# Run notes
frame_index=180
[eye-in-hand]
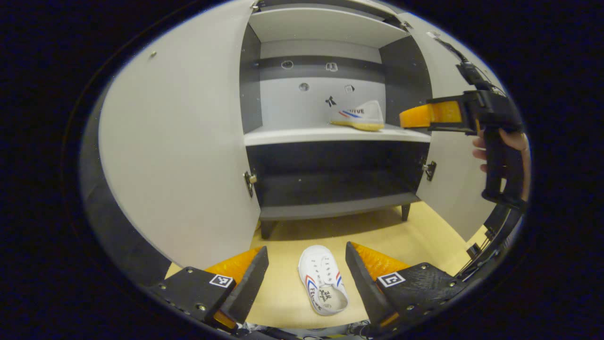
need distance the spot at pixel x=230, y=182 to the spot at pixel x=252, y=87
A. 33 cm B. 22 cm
A. 33 cm

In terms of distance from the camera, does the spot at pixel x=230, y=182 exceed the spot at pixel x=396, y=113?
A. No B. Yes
A. No

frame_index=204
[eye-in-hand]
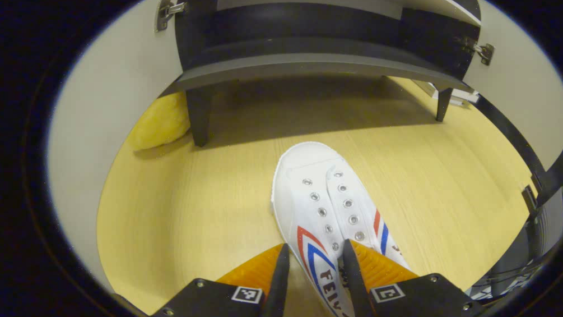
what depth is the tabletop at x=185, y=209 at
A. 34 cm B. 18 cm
B. 18 cm

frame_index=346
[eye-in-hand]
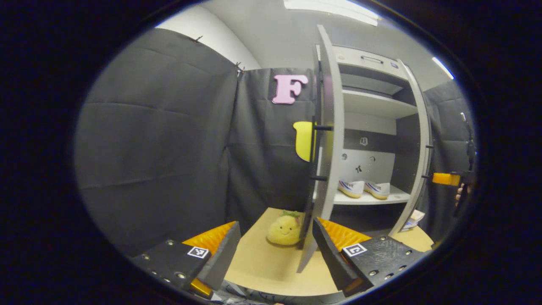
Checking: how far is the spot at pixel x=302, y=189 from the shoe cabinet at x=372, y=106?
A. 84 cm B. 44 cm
A. 84 cm

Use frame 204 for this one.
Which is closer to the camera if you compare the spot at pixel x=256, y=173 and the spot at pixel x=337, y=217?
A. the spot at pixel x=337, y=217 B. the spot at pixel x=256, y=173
A. the spot at pixel x=337, y=217

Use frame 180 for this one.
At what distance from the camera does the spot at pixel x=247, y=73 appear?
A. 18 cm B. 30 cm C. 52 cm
B. 30 cm

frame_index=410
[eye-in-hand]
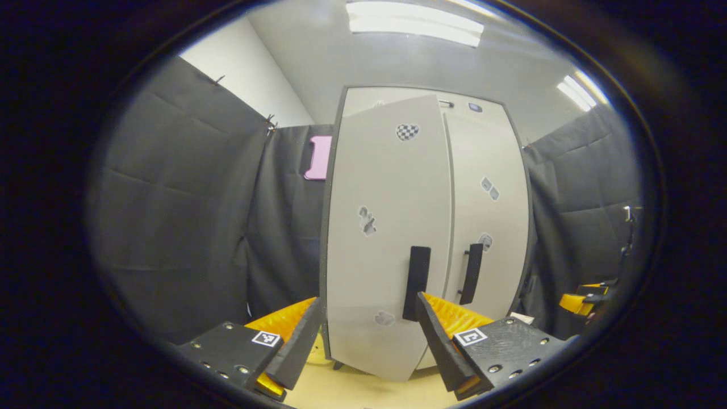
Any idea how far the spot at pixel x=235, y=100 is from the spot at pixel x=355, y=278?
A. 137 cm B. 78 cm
A. 137 cm

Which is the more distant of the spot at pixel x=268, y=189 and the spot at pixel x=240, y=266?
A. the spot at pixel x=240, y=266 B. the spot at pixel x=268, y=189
B. the spot at pixel x=268, y=189

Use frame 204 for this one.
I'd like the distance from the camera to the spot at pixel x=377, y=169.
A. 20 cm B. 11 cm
A. 20 cm

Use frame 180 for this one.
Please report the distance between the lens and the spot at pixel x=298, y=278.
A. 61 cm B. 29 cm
B. 29 cm

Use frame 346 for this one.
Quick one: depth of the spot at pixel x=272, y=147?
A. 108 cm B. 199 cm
A. 108 cm

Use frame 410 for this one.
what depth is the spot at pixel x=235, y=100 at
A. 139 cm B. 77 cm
B. 77 cm

